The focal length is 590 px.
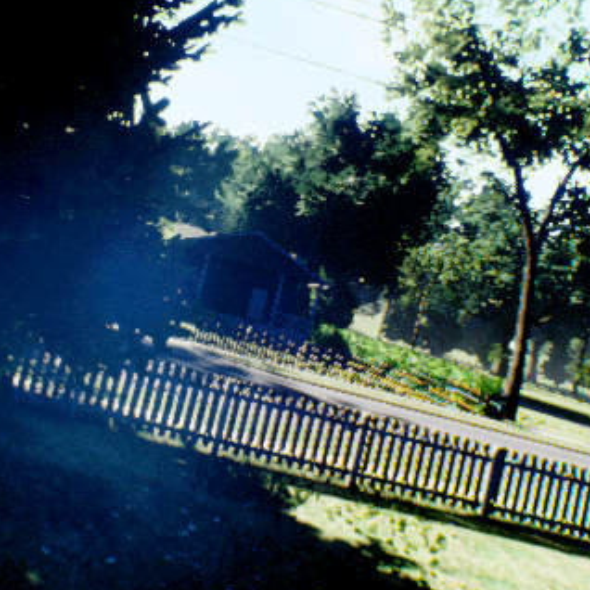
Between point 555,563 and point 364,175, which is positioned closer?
point 555,563

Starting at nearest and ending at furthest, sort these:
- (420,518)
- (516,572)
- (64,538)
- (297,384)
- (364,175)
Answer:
(64,538)
(516,572)
(420,518)
(297,384)
(364,175)

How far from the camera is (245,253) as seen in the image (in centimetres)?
3804

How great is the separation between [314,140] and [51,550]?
59922mm

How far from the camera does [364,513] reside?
988 centimetres

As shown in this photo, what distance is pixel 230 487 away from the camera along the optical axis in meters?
8.91

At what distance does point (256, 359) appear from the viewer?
1045 inches

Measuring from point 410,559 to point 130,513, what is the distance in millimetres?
3845

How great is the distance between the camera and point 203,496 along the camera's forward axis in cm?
833

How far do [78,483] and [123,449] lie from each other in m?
1.92

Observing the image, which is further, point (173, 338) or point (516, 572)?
point (173, 338)

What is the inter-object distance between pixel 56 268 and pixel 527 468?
9.15 m

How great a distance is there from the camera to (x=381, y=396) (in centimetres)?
2614

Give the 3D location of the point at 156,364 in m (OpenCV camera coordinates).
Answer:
(-2.43, 1.18, 10.15)

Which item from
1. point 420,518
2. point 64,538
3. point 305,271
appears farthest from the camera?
point 305,271

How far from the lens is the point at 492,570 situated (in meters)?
9.37

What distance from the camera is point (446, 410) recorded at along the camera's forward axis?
91.0 feet

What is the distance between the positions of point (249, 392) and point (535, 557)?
16.3 feet

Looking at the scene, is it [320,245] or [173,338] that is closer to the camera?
[173,338]

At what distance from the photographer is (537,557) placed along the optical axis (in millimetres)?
10712

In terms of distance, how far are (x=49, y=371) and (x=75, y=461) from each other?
222cm

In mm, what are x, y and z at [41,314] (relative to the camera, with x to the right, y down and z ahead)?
(-3633, 290, 8054)

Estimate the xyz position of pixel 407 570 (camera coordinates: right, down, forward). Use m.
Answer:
(1.27, 3.36, 8.26)
